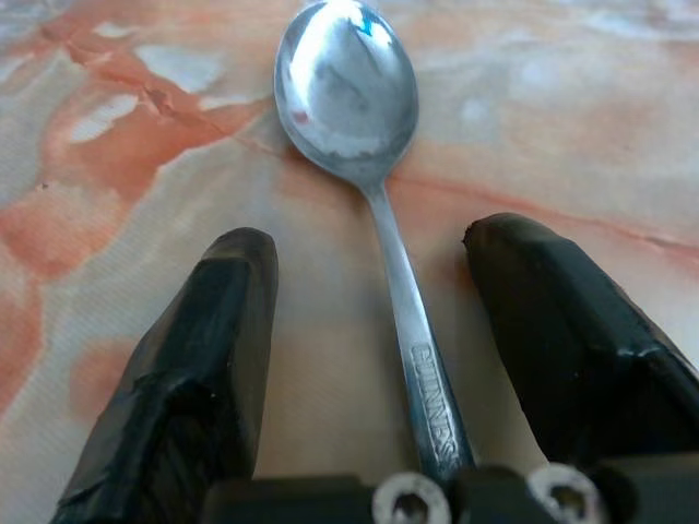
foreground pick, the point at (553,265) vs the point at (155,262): The point at (553,265).
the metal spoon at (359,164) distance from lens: 119 mm.
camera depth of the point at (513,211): 114 mm.
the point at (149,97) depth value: 146 mm.
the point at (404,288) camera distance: 98 mm.
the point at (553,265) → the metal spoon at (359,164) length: 62 mm.
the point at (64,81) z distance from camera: 152 mm.
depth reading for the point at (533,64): 140 mm.
